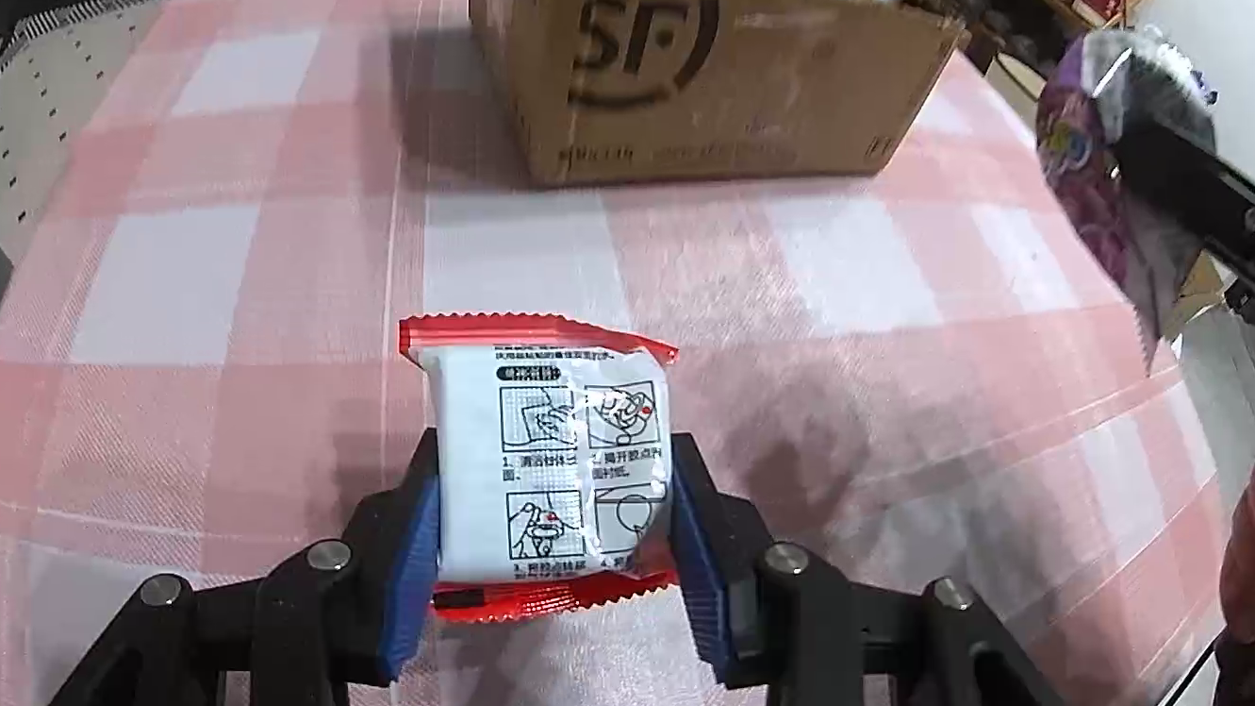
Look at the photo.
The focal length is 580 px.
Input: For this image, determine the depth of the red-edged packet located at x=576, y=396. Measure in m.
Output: around 0.117 metres
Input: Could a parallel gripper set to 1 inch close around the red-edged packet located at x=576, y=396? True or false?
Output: false
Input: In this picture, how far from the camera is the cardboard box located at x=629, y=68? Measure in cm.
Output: around 23.0 centimetres
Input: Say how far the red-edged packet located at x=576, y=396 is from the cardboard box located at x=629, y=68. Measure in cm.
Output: around 16.5 centimetres
